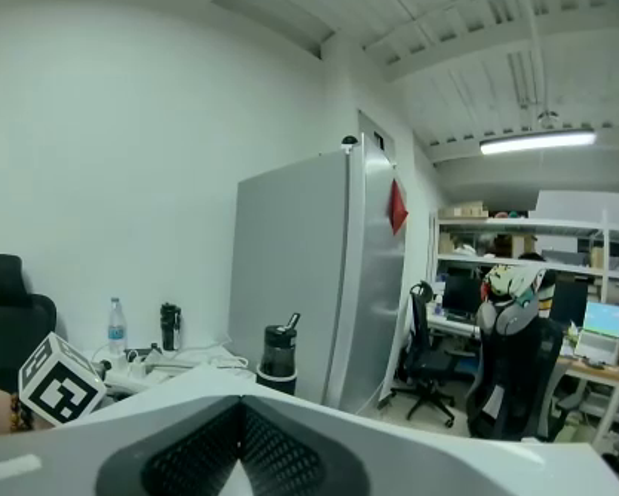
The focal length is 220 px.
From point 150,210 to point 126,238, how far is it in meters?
0.150

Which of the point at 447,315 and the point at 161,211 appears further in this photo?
the point at 447,315

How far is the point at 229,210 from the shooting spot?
998mm

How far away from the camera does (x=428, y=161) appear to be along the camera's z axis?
3079mm

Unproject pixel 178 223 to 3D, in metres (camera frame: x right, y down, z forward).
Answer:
(-0.531, -0.118, 0.830)

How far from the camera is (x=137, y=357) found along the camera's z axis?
47.9cm

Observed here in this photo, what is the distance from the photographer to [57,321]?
458 mm

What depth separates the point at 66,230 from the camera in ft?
1.683

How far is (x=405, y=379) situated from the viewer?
7.341 ft

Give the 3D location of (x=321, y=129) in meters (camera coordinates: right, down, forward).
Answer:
(0.103, -0.774, 1.465)

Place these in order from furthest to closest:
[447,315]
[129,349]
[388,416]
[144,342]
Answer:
[447,315] → [388,416] → [144,342] → [129,349]

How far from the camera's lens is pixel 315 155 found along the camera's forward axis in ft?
4.628

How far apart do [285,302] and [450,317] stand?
235.4 cm

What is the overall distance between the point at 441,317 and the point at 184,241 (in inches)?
103.43

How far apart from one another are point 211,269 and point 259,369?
0.609m

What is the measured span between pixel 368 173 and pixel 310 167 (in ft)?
0.601

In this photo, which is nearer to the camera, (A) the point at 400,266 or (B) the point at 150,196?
(B) the point at 150,196

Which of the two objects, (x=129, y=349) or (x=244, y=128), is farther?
(x=244, y=128)

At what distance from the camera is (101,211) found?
612mm

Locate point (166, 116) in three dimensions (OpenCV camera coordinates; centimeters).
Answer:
(-57.3, -60.6, 79.9)

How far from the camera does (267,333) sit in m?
0.448

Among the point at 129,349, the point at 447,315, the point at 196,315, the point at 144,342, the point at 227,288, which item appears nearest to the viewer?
the point at 129,349

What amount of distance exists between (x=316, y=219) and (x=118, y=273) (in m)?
0.758
